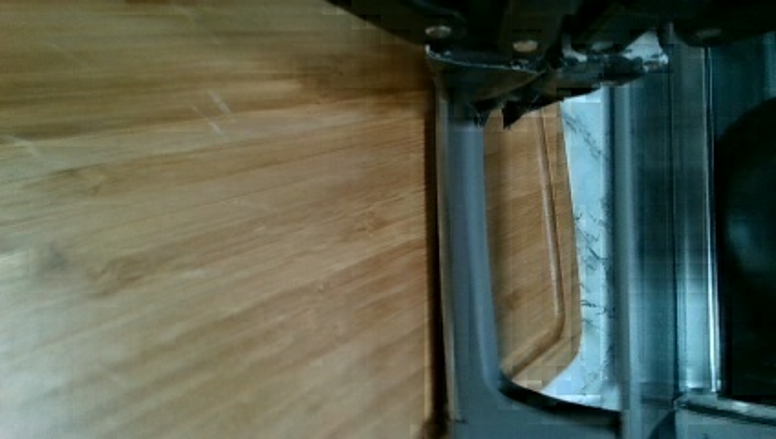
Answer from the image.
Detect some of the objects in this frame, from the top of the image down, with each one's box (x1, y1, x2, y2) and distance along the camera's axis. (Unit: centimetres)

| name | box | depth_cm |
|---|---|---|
| wooden cutting board | [0, 0, 436, 439] | 14.7 |
| wooden cutting board | [485, 106, 582, 390] | 25.0 |

